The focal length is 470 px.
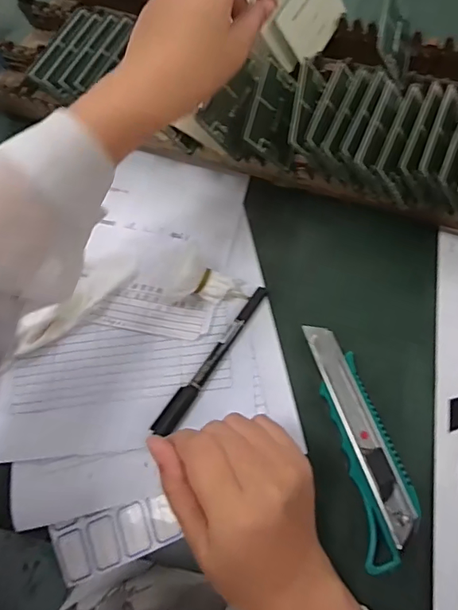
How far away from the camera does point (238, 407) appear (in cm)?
36.4

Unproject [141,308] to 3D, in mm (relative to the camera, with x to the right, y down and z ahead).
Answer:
(-71, 1, 400)

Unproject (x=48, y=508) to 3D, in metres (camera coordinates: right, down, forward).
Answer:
(-0.126, 0.141, 0.366)

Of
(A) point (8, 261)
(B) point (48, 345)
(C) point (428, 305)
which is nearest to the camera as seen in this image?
(A) point (8, 261)

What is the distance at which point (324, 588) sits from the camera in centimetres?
29.3

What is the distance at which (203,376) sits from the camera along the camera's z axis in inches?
14.51

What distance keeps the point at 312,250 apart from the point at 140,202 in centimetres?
16.4

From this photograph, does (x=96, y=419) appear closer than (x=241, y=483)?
No

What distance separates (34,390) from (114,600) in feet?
0.732

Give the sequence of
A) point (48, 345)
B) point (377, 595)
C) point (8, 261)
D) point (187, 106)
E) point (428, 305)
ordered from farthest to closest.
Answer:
point (48, 345) > point (428, 305) > point (377, 595) > point (187, 106) > point (8, 261)

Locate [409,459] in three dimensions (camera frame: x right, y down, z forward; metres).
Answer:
(0.128, 0.108, 0.337)

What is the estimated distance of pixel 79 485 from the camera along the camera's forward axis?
0.368 metres

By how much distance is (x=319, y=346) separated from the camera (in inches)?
14.02

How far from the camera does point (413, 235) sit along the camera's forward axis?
38.2cm

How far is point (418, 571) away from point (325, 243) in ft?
0.787

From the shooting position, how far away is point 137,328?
0.394m

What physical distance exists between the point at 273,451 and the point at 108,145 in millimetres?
198

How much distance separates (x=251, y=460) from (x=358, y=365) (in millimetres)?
137

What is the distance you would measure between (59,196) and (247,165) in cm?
17.9

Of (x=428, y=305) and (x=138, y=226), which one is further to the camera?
(x=138, y=226)

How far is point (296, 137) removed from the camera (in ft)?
1.072

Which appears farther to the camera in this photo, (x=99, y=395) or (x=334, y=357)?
(x=99, y=395)

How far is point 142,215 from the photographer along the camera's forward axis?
428 millimetres
